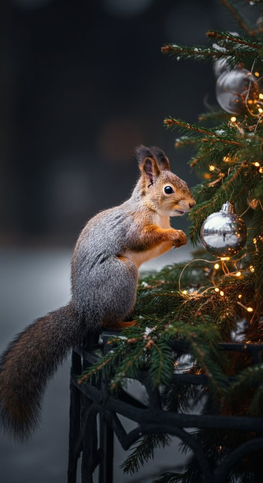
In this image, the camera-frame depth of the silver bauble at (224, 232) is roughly 31.2 inches.
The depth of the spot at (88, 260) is 33.1 inches.
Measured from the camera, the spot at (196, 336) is 28.1 inches away.
